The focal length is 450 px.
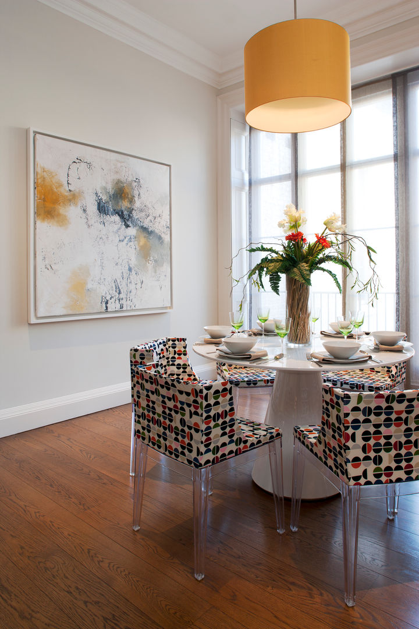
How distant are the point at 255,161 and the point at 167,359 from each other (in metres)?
3.15

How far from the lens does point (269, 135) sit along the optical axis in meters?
4.77

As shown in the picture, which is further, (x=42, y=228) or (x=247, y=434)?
(x=42, y=228)

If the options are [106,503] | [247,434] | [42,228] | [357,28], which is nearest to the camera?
[247,434]

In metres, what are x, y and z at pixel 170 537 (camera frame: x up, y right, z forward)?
(-0.96, -0.17, 1.92)

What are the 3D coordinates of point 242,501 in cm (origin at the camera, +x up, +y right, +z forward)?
(-94, 17, 224)

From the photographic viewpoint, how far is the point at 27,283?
320cm

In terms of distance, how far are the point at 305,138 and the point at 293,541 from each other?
3861 mm

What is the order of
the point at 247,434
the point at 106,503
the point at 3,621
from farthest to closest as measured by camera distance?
the point at 106,503 > the point at 247,434 > the point at 3,621

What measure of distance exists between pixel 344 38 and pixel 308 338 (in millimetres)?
1423

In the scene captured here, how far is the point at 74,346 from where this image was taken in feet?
11.6

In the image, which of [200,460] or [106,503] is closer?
[200,460]

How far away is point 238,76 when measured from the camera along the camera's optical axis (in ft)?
15.2

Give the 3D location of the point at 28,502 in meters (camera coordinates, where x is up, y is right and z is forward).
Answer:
(-0.93, -0.89, 2.19)

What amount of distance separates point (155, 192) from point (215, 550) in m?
3.13

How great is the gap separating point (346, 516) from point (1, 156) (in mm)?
2995

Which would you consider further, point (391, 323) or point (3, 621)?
point (391, 323)

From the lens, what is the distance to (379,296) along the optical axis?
4.04 m

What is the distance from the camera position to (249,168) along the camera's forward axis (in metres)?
4.96

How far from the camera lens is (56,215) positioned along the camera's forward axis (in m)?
3.31

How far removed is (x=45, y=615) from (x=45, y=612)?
0.03 ft

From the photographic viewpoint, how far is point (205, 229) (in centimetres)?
477

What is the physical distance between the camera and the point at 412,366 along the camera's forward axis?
3814mm
